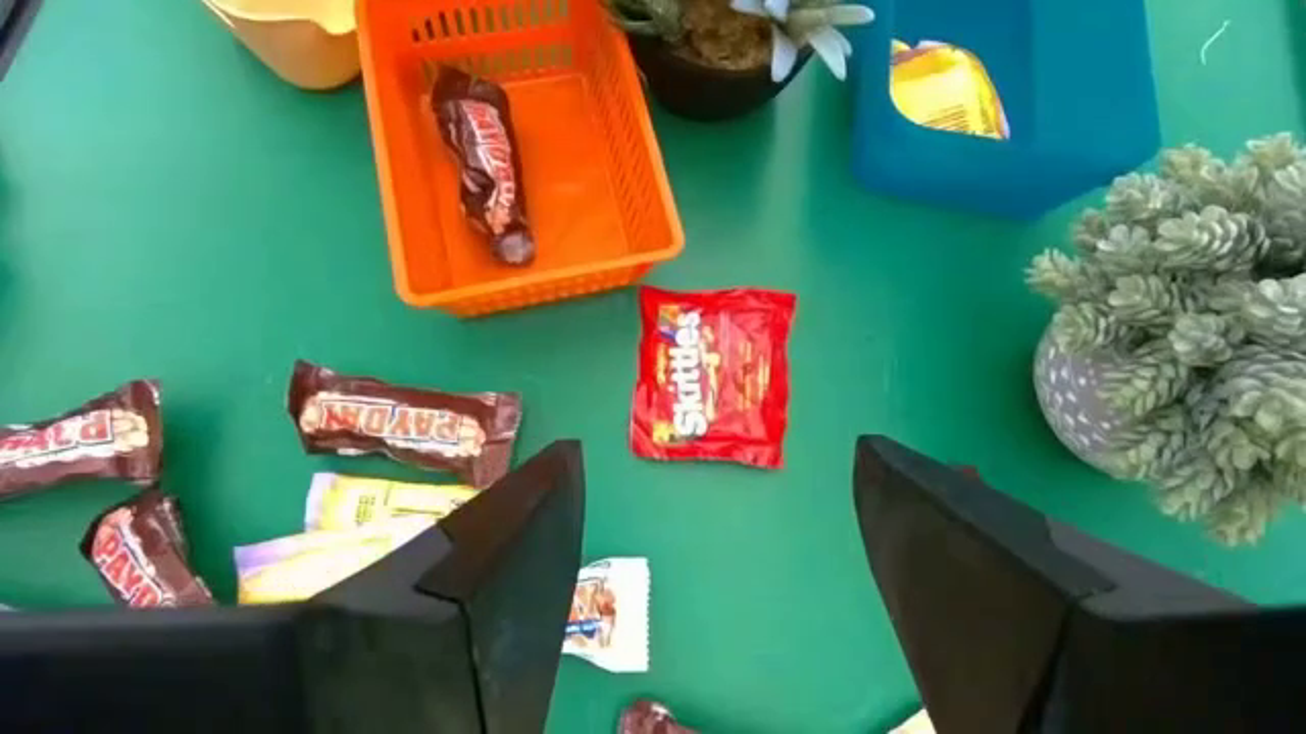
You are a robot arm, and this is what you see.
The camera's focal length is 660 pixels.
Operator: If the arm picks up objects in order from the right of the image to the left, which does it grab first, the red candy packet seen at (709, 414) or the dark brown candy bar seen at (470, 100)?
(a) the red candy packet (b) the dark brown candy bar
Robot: (a)
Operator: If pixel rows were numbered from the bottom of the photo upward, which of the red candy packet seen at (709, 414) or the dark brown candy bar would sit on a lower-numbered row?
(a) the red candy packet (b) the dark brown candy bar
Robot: (a)
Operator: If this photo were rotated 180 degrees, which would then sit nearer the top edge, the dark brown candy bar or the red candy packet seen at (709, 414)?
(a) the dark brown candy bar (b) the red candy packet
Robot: (b)
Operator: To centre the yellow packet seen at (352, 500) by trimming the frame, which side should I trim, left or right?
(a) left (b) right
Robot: (b)
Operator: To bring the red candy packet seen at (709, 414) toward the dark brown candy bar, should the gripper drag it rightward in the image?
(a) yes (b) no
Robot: (b)
